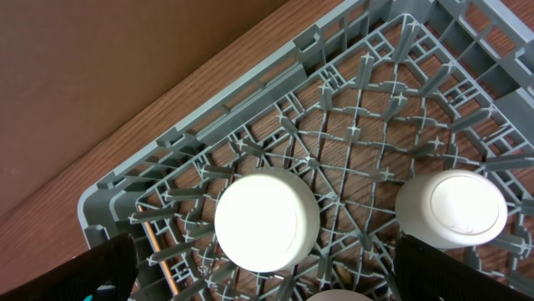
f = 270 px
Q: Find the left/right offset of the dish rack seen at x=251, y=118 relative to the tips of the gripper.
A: 2.0 cm to the left
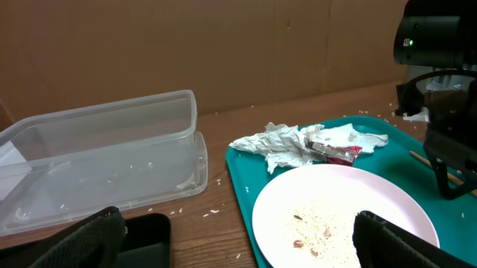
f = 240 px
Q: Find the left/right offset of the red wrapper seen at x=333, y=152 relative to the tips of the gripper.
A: 13.6 cm to the right
